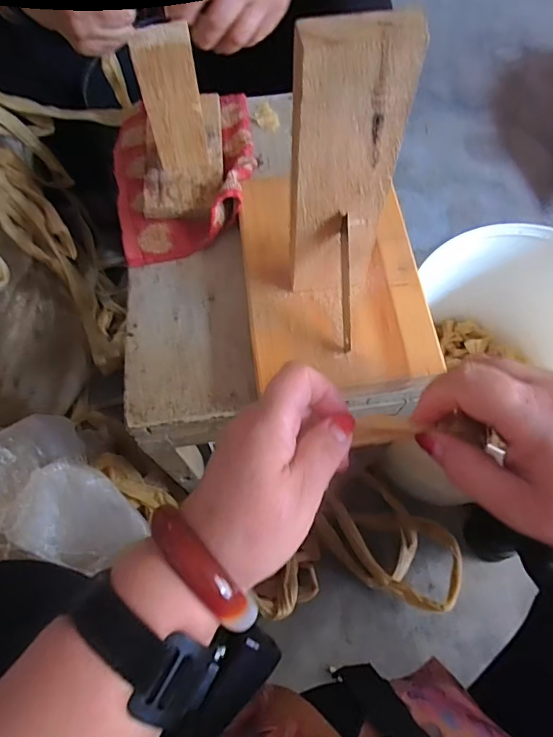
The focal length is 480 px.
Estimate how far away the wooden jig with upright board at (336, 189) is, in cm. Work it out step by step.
Endpoints: (339, 17), (358, 406)
Actual span ≈ 24.6 cm
Span in the image = √((358 - 339)² + (406 - 17)²) = 389 px
Depth = focal length × actual span / span in the image = 480 × 24.6 / 389 = 30.4 cm
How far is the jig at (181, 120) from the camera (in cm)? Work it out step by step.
Endpoints: (170, 21), (186, 216)
Actual span ≈ 16.5 cm
Span in the image = √((186 - 170)² + (216 - 21)²) = 196 px
Depth = focal length × actual span / span in the image = 480 × 16.5 / 196 = 40.4 cm
